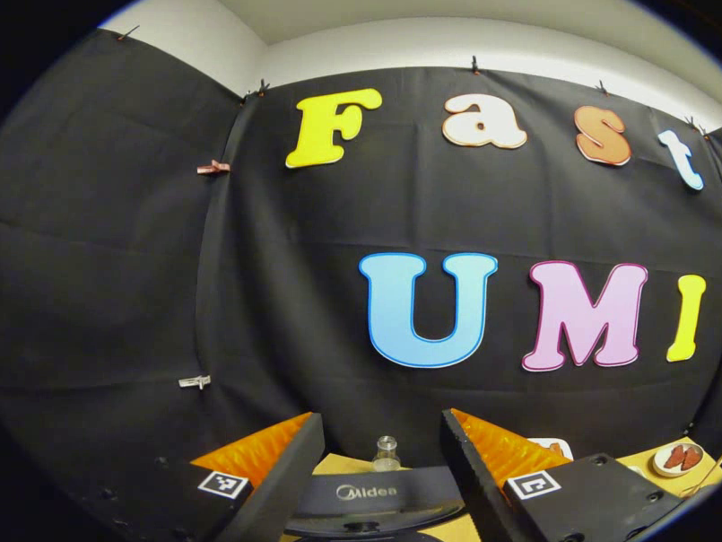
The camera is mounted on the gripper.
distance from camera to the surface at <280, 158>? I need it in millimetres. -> 876 mm.
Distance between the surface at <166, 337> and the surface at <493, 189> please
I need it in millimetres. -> 1006 mm.
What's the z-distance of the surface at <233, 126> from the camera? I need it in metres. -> 0.964 m.
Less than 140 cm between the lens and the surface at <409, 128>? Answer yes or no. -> Yes.
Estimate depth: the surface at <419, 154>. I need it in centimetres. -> 73.5 cm.
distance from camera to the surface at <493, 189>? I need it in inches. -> 26.0 in.
